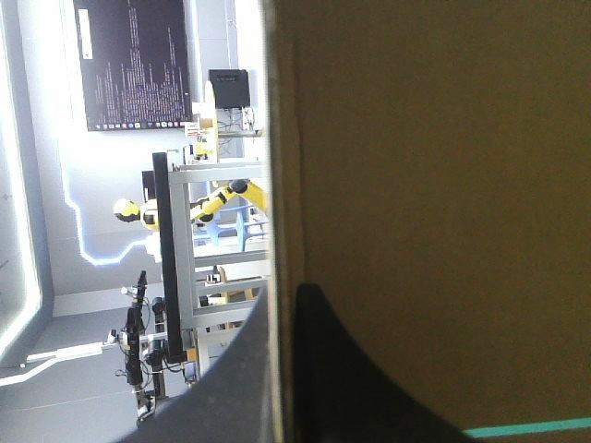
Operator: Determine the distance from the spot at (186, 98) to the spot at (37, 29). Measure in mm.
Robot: 1603
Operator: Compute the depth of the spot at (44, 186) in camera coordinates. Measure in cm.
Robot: 483.7
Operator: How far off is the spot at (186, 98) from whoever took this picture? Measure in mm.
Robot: 5168
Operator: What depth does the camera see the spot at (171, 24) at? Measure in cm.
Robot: 505.0
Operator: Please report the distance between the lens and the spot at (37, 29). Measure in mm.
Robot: 4714
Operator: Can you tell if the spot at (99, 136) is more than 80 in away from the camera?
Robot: Yes.
